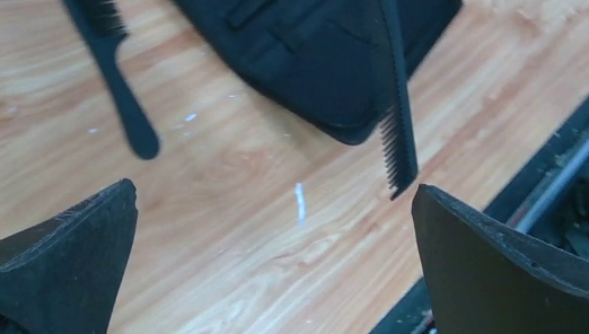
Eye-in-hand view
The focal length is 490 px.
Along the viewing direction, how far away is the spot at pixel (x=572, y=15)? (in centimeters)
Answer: about 62.6 centimeters
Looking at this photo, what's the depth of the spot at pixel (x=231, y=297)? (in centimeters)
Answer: about 34.2 centimeters
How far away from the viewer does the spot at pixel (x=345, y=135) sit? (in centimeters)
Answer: about 36.6 centimeters
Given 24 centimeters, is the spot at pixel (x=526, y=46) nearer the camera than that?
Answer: no
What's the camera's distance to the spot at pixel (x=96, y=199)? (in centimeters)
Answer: about 12.2 centimeters
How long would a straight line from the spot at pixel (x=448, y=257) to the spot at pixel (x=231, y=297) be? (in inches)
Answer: about 9.6 inches
